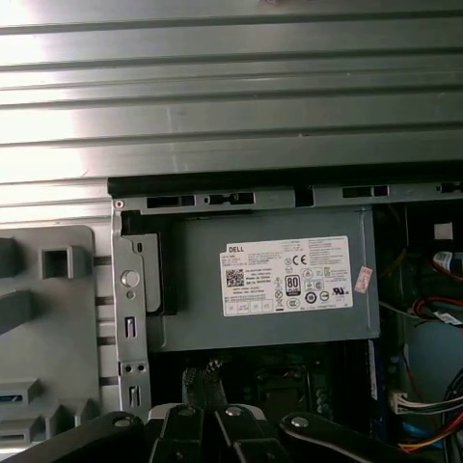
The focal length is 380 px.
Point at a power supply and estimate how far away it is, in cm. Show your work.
Pixel: (276, 290)
Opposite edges: (145, 280), (374, 266)
Apparent span = √((374 - 145)² + (280 - 266)²) = 229 px
True span ≈ 13.6 cm
Depth = focal length · true span / apparent span = 380 · 13.6 / 229 = 22.6 cm
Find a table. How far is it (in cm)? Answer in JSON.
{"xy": [161, 96], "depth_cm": 38.6}
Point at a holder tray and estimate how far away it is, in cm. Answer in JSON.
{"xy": [55, 338], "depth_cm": 37.2}
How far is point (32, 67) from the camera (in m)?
0.386
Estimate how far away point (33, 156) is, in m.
0.383
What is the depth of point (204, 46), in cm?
38.8
